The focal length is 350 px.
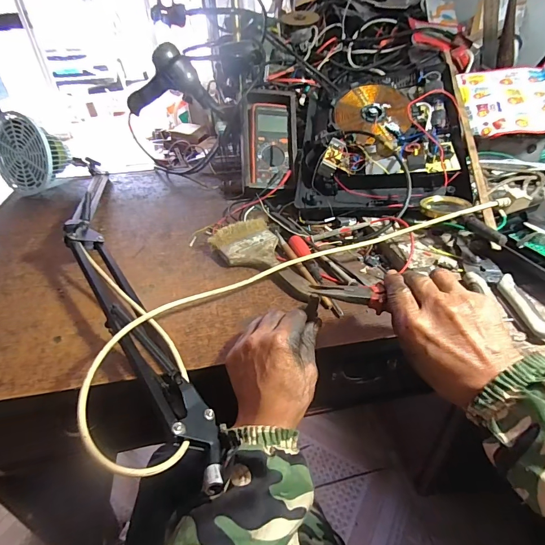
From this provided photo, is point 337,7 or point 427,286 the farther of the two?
point 337,7

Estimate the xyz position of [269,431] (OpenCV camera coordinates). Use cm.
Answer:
(-0.3, 13.9, 30.3)

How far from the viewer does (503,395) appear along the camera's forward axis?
10.20 inches

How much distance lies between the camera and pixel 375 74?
2.852 feet

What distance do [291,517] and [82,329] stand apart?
0.312 metres

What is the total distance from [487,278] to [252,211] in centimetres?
40.0

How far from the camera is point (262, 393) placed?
12.65 inches

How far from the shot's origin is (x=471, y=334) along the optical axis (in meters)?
0.281

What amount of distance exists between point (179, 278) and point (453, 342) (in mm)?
360

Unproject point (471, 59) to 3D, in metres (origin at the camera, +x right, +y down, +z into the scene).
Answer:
(0.438, -0.468, 0.766)

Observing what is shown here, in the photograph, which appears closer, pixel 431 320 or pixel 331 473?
pixel 431 320

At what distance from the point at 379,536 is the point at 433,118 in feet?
3.376

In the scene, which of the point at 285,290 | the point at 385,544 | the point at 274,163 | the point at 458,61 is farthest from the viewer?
the point at 385,544

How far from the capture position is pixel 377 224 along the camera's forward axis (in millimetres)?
559

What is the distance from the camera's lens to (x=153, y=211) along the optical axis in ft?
2.187

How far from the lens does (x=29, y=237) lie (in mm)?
580

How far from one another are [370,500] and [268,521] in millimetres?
911

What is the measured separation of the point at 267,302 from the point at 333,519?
0.826m

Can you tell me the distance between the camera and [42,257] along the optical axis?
536 mm

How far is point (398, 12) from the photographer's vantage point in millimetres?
969

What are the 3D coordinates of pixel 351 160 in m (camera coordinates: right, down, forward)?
(0.137, -0.193, 0.603)

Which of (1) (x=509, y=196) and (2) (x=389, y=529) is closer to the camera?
(1) (x=509, y=196)

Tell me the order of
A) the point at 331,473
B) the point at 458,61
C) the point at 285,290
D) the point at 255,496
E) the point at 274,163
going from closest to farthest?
the point at 255,496
the point at 285,290
the point at 274,163
the point at 458,61
the point at 331,473
